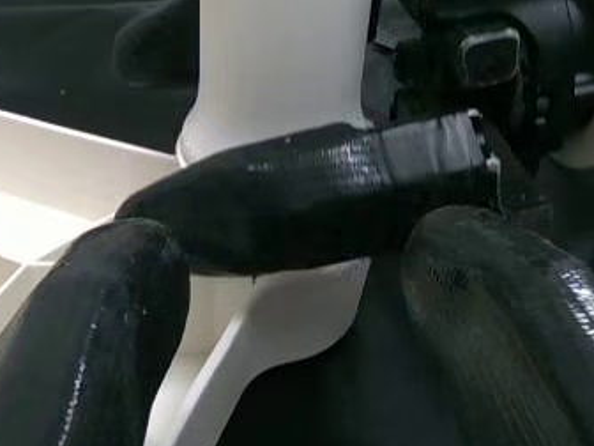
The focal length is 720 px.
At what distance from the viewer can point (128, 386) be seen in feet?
0.226

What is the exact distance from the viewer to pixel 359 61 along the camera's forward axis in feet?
0.458

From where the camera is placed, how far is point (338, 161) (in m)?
0.119

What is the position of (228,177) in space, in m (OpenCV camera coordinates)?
(-0.012, -0.008, 0.120)

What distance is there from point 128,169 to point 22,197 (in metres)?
0.039

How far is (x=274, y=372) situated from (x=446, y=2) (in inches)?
3.84

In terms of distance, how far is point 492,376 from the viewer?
0.074 metres

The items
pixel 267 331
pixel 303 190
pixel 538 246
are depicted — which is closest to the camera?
pixel 538 246

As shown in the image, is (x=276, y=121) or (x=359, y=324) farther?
(x=359, y=324)

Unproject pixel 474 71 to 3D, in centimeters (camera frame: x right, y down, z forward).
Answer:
(3.3, -2.8, 13.6)

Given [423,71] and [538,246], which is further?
[423,71]

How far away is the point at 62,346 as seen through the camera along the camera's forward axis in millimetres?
63

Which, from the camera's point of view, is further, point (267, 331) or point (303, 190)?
point (267, 331)

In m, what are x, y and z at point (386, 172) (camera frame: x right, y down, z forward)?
(0.014, -0.008, 0.118)

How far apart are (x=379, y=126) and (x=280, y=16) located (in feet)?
0.086

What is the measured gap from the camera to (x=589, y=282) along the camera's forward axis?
2.89 inches

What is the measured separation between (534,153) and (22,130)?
0.413 feet

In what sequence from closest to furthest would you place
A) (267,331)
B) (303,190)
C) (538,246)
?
1. (538,246)
2. (303,190)
3. (267,331)

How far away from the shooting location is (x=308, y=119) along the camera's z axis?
0.447ft

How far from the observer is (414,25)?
15.0 centimetres

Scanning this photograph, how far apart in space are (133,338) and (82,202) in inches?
4.96

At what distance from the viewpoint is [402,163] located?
11.9 cm

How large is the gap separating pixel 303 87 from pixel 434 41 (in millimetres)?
29
